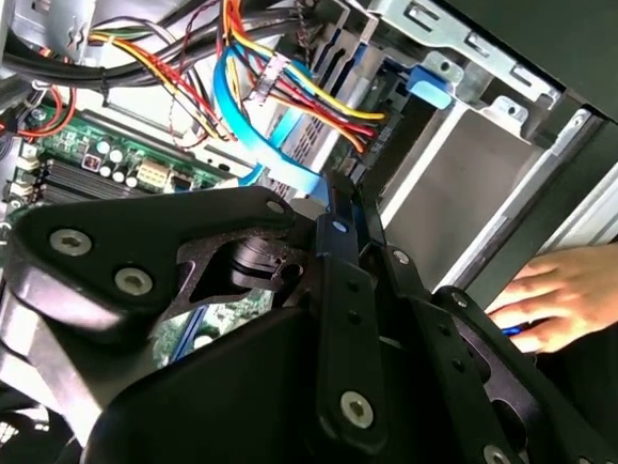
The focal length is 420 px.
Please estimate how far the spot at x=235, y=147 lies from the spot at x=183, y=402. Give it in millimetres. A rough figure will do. 272
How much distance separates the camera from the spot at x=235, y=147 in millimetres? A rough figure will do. 316
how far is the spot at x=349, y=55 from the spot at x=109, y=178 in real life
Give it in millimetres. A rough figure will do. 195
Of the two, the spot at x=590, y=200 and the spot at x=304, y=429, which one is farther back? spot at x=590, y=200
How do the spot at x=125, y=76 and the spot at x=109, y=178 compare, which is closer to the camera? spot at x=125, y=76
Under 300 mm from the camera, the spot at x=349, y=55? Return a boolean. true
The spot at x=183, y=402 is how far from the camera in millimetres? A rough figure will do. 62
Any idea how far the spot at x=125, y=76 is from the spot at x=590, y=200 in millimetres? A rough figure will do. 410
